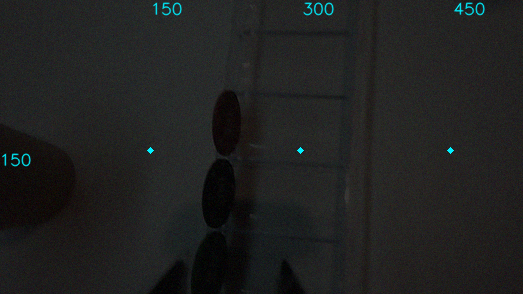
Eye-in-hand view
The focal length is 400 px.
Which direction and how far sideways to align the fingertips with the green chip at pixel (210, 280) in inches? 0.9 left
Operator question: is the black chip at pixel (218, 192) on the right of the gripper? no
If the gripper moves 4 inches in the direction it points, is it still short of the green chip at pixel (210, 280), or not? no
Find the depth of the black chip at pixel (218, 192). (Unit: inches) 8.5
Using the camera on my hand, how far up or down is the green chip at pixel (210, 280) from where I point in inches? 3.8 down
